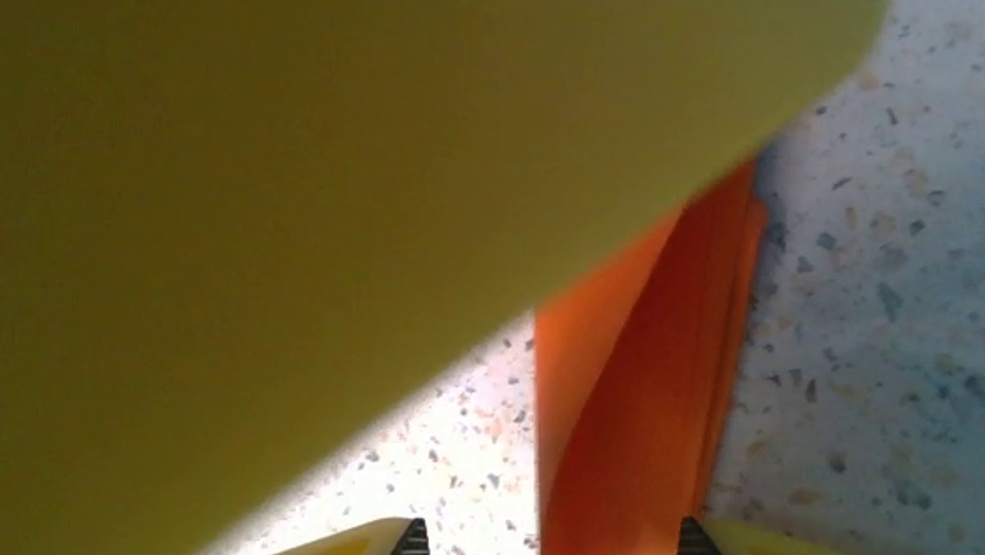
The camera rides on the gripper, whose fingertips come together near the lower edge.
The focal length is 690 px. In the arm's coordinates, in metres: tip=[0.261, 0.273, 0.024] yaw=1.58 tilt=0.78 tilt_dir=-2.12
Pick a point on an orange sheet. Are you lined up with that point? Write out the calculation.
Orange sheet: pixel (639, 342)
Going straight down, the gripper lands at: (617, 516)
Offset right in the picture: about 0.003 m
Offset up in the picture: about 0.027 m
Picture right, in the arm's axes = (cos(yaw), sin(yaw)) = (cos(1.58), sin(1.58)) = (-0.009, 1.000)
Picture up, in the arm's axes = (-sin(yaw), cos(yaw)) = (-1.000, -0.009)
Move = offset right * picture right + offset up * picture up = 0.003 * (-0.009, 1.000) + 0.027 * (-1.000, -0.009) = (-0.027, 0.003) m
New position = tip + move = (0.261, 0.273) + (-0.027, 0.003) = (0.234, 0.276) m
Length of the move = sqrt((-0.027)^2 + 0.003^2) = 0.027 m
Lined up (within 0.02 m)? 0.027 >= 0.02, so no
